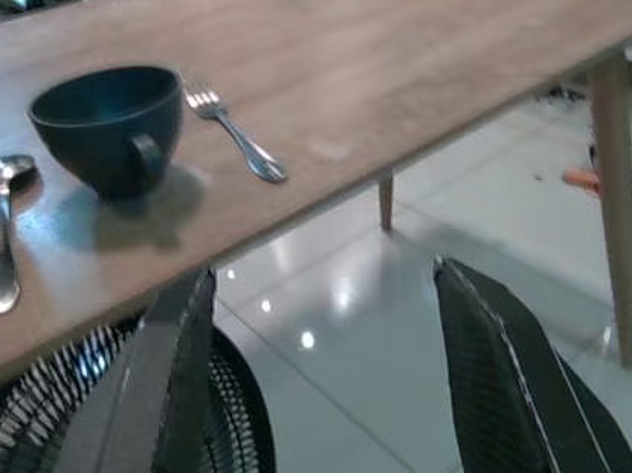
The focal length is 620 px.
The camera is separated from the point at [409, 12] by 0.683 m.
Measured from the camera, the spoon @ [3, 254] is 0.349 m away.
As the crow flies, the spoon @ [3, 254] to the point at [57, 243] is 0.030 m.
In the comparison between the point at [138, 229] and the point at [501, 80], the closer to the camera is the point at [138, 229].
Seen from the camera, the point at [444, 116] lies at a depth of 0.462 m.
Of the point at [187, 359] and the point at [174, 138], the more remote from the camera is the point at [174, 138].
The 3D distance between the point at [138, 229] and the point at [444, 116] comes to 0.238 m.
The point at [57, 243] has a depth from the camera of 0.358 m.
